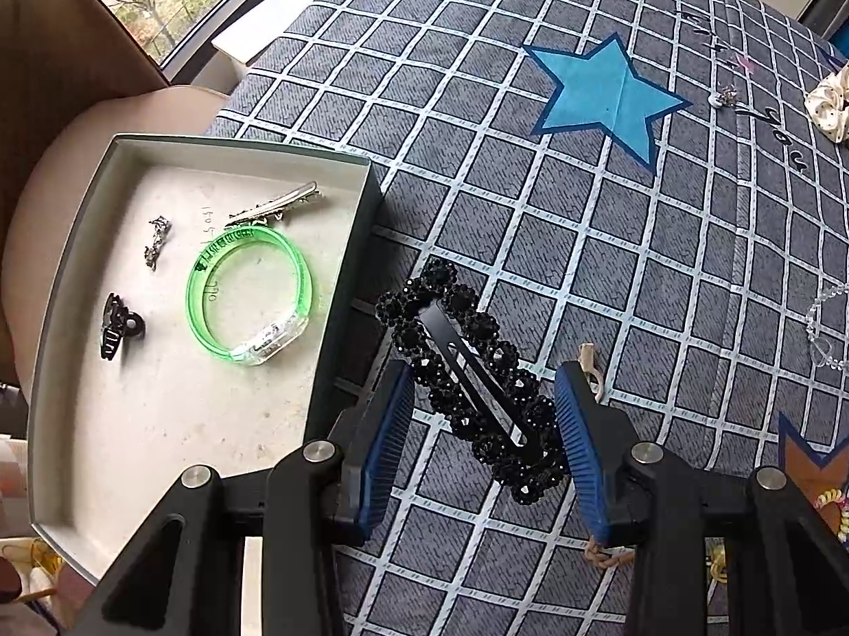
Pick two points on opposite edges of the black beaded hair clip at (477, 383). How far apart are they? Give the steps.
True size ~ 2.9 cm
Endpoints: (438, 412), (518, 354)
Apparent size = sqrt((518 - 438)**2 + (412 - 354)**2) = 99 px
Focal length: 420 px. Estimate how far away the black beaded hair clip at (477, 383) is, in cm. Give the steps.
Distance = focal length * true size / apparent size = 420 * 2.9 / 99 = 12.3 cm
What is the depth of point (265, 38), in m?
0.76
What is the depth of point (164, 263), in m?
0.21
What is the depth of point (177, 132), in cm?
38.8
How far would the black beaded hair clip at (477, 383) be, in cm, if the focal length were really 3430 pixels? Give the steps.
Distance = focal length * true size / apparent size = 3430 * 2.9 / 99 = 100.5 cm
